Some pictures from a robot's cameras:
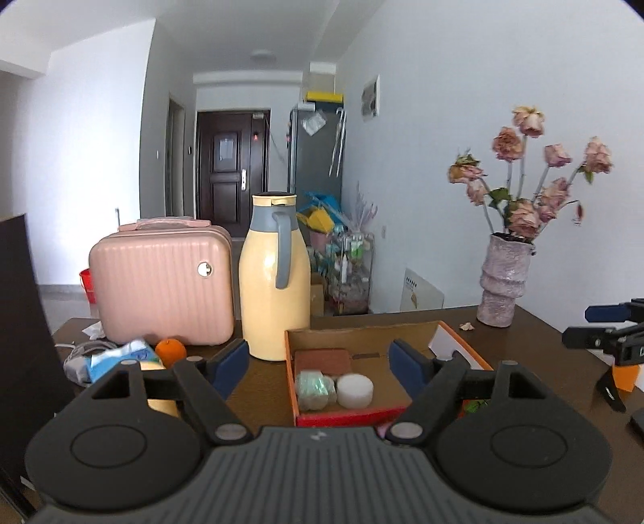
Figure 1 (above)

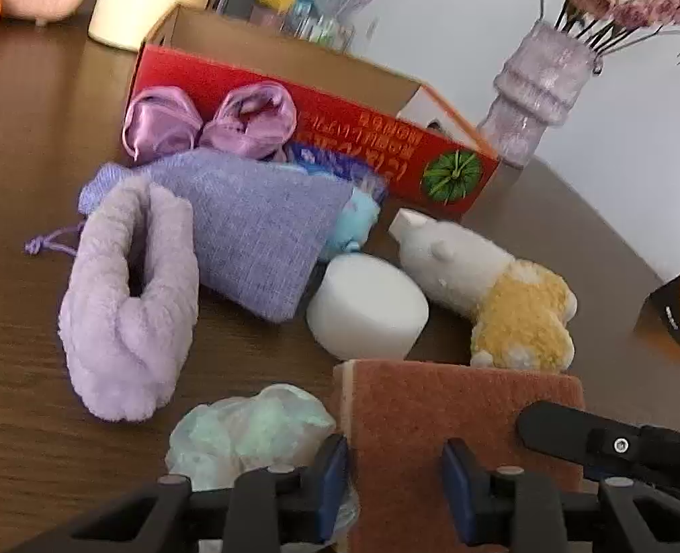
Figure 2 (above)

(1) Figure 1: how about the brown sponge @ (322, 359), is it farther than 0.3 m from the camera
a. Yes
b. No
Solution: a
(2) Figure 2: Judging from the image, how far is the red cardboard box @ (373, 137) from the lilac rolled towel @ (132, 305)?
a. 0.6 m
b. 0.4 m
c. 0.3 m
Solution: c
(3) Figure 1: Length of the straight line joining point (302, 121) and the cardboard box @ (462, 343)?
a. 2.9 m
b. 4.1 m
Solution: a
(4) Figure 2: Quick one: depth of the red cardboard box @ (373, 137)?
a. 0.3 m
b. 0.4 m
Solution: b
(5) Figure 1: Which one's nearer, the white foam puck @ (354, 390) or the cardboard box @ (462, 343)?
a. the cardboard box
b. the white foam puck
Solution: b
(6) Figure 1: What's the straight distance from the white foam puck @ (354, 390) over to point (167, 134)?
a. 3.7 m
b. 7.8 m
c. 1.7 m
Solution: a
